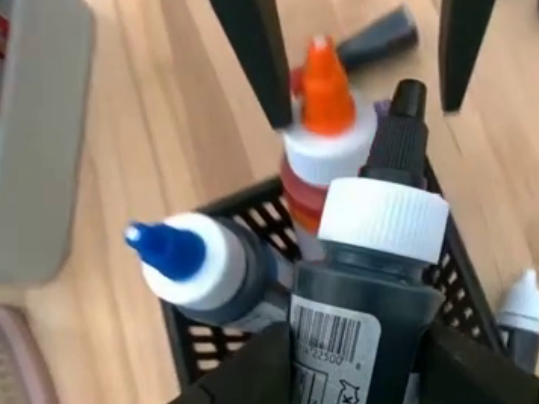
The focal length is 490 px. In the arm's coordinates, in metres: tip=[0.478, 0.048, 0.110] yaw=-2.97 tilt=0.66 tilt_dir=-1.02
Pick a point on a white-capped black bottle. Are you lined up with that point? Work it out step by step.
White-capped black bottle: at (358, 320)
Spot straight below the gripper: (358, 349)
Gap right in the image ≈ 0.004 m
Gap up in the image ≈ 0.004 m
Image right, in the arm's axes = (cos(yaw), sin(yaw)) = (cos(-2.97), sin(-2.97)) = (-0.985, -0.171)
Image up, in the arm's axes = (-sin(yaw), cos(yaw)) = (0.171, -0.985)
Move = gap right * image right + gap up * image up = 0.004 * (-0.985, -0.171) + 0.004 * (0.171, -0.985) = (-0.003, -0.005) m
New position = tip + move = (0.478, 0.048) + (-0.003, -0.005) = (0.475, 0.043) m
Distance to move = sqrt((-0.003)^2 + (-0.005)^2) = 0.006 m
Lined up (within 0.02 m)? 0.006 < 0.02, so yes
